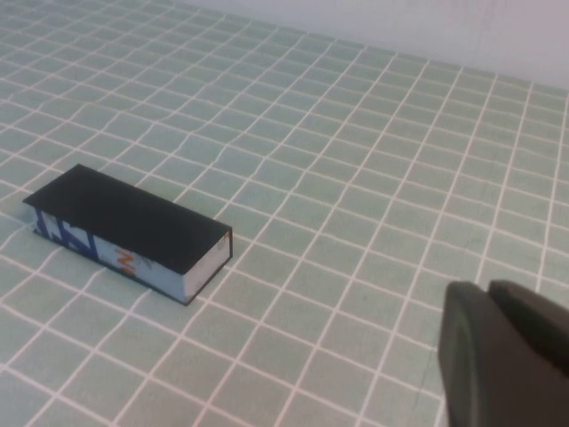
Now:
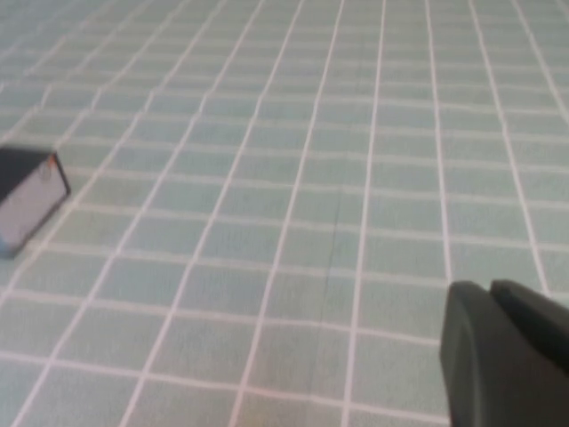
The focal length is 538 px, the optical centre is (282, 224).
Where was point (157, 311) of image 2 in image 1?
[285, 382]
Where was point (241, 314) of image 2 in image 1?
[346, 404]
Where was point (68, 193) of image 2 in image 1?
[230, 257]
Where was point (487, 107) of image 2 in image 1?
out of view
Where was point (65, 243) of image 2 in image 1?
[224, 301]
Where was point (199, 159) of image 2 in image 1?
[332, 250]
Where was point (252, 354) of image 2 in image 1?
out of view
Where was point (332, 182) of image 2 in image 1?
[437, 303]
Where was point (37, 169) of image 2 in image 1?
[218, 242]
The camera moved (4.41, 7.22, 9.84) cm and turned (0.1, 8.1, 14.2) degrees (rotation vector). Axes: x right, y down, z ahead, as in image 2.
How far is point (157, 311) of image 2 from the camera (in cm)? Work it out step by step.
In image 1: (285, 382)
Lens distortion: small
With the camera's turn undone = (285, 382) rotated by (-0.1, -8.1, -14.2) degrees = (248, 387)
Shift in x = 248 − 157 = 91 px
Pixels from centre = 248 − 282 = -34 px
Depth = (focal length × move right − pixels from centre × move ahead) / shift = (538 × 4.41 − (-34) × 9.84) / 91 = (2372.58 − (-334.56)) / 91 = 2707.14 / 91 = 29.7 cm
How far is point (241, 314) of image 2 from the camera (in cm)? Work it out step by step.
In image 1: (346, 404)
Lens distortion: small
With the camera's turn undone = (346, 404) rotated by (-0.1, -8.1, -14.2) degrees = (312, 391)
Shift in y = 391 − 314 = 77 px
Pixels from centre = 391 − 224 = 167 px
Depth = (focal length × move down − pixels from centre × move ahead) / shift = (538 × 7.22 − 167 × 9.84) / 77 = (3884.36 − 1643.28) / 77 = 2241.08 / 77 = 29.1 cm
